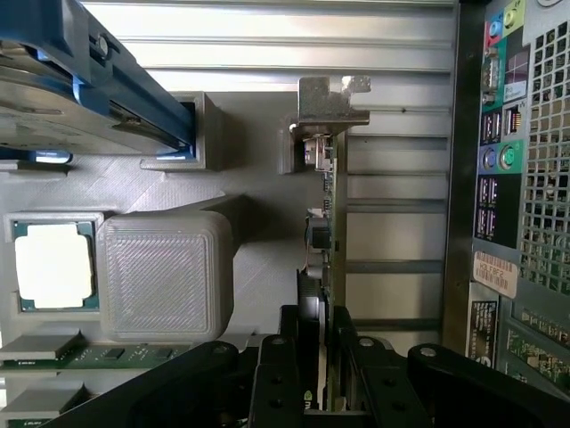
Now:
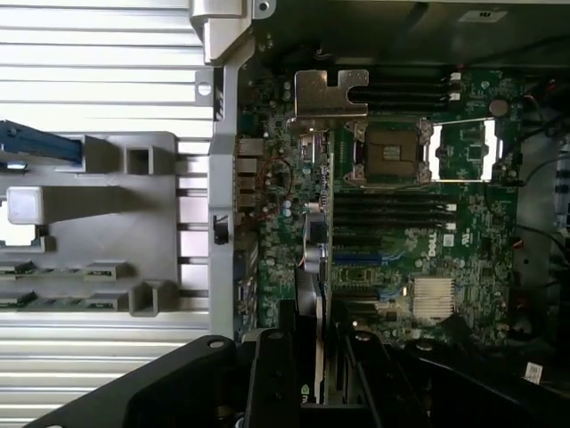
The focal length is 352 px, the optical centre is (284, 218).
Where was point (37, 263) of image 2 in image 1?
[91, 336]
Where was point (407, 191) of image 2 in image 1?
out of view
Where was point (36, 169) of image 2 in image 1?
[89, 165]
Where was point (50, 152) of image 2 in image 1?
[157, 121]
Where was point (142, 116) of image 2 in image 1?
[286, 66]
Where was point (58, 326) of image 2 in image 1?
out of view
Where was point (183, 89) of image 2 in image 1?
[362, 16]
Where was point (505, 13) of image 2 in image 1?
out of view
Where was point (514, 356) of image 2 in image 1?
out of view
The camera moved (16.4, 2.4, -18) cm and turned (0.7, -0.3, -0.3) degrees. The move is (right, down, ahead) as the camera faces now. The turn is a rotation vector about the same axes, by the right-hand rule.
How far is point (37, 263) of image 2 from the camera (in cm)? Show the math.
Same point in image 1: (91, 336)
Lens distortion: small
Corrected for the turn = (91, 336) rotated by (-0.7, 0.3, 0.3) degrees = (92, 339)
Disparity in y = 339 − 263 = 76 px
Pixels from centre = 339 − 218 = 121 px
Depth = (focal length × move down − pixels from centre × move ahead) / disparity = (352 × 2.4 − 121 × (-18)) / 76 = (844.8 − (-2178)) / 76 = 3022.8 / 76 = 39.8 cm
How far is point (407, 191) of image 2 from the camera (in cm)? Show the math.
Same point in image 1: out of view, so can't triangulate
Depth by eye ≈ 37.7 cm
